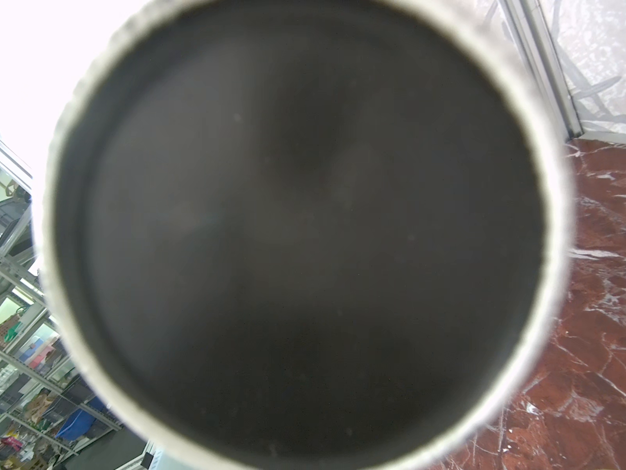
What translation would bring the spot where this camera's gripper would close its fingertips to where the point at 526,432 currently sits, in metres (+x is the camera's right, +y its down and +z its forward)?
(0.241, 0.149, 0.219)

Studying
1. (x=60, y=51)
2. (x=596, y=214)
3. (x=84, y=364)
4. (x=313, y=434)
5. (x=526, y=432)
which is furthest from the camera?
(x=60, y=51)

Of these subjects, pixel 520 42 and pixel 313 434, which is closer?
pixel 313 434

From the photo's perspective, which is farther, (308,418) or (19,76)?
(19,76)

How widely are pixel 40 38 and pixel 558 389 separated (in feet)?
3.315

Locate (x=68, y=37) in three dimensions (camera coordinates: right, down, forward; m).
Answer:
(-0.508, -0.384, 0.496)

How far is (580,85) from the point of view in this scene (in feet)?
1.814

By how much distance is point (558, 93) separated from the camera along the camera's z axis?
576mm

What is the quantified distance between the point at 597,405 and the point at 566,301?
0.122 m

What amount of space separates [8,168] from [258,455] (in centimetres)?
91.5

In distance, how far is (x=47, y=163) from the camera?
45mm

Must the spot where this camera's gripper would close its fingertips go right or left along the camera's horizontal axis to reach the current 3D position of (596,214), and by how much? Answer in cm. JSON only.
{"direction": "right", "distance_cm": 42.9}

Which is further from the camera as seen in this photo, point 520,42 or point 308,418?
point 520,42

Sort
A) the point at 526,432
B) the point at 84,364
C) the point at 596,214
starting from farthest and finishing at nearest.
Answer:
the point at 596,214
the point at 526,432
the point at 84,364

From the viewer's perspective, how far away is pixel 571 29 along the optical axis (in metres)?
0.503

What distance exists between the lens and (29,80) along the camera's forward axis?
519 mm

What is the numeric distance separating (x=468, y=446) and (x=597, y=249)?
0.306m

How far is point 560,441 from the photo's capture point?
294 millimetres

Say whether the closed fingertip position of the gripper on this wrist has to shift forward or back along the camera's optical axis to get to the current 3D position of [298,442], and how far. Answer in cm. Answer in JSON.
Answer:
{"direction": "back", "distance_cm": 2.6}

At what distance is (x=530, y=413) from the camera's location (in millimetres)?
323

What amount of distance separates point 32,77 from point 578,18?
1.043 meters

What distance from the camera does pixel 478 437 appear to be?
0.331 metres

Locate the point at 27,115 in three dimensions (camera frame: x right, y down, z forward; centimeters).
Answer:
(-66.7, -26.1, 54.6)

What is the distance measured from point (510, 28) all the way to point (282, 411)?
73.0 cm

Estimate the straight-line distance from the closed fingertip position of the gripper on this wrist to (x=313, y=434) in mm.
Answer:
29

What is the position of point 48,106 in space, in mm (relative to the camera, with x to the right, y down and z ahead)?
(-606, -276, 542)

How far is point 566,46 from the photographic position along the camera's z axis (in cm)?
52.9
